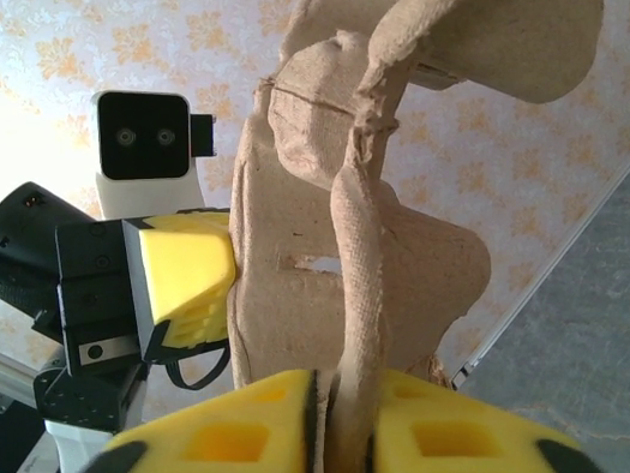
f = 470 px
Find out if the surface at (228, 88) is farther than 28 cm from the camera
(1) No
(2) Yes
2
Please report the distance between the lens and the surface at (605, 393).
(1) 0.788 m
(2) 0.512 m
2
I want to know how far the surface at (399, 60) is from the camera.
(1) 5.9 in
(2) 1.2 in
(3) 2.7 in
3
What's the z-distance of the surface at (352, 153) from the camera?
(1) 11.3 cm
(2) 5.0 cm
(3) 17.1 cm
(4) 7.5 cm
4
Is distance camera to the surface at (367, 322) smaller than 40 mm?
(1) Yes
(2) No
2
